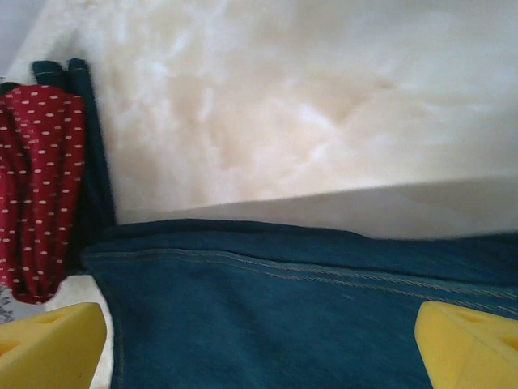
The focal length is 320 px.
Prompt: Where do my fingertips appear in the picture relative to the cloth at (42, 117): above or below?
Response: Below

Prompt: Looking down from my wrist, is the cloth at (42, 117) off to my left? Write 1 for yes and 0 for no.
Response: 1

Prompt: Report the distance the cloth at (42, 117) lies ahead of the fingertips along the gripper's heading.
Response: About 22.3 centimeters

